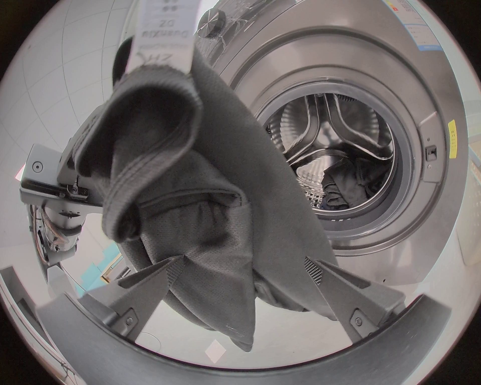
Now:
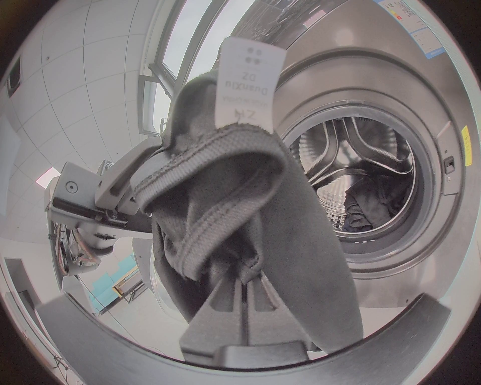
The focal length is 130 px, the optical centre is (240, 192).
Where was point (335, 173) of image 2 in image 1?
[314, 153]
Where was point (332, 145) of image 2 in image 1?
[314, 125]
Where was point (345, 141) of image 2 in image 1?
[327, 123]
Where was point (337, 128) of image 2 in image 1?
[320, 109]
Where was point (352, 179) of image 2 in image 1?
[332, 159]
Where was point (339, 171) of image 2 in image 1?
[319, 151]
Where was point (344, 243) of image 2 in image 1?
[321, 220]
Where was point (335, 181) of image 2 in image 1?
[315, 161]
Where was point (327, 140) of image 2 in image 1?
[309, 120]
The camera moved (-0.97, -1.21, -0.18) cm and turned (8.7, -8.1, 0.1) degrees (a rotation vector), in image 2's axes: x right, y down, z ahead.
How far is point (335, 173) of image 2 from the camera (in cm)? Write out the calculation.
In image 1: (314, 153)
Lens distortion: too large to triangulate
Depth by eye ≈ 42.4 cm
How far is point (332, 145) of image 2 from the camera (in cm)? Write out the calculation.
In image 1: (314, 125)
Lens distortion: too large to triangulate
Depth by eye ≈ 37.0 cm
